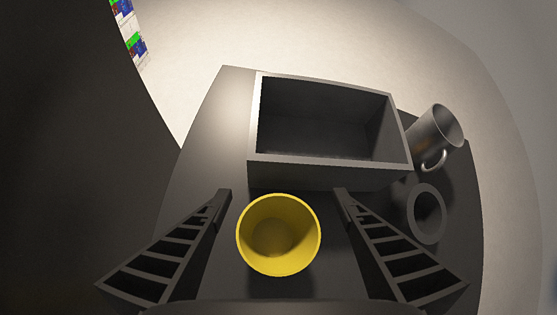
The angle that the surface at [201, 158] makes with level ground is 0°.
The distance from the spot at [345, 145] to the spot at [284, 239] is 18.9 cm.
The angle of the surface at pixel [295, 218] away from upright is 11°.
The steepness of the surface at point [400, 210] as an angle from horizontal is 90°.
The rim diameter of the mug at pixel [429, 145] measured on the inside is 9.3 cm.
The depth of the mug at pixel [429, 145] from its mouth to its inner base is 10.1 cm.
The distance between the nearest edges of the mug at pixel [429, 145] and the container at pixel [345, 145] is 8.5 cm.
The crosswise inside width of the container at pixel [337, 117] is 12.0 cm.
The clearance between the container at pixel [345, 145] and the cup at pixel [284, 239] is 2.7 cm.
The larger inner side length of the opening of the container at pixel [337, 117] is 20.1 cm.
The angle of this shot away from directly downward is 26°.
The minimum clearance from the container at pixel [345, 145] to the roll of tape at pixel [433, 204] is 3.7 cm.
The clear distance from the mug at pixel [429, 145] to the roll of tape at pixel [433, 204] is 2.2 cm.
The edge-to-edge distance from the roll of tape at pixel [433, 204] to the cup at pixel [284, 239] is 15.8 cm.
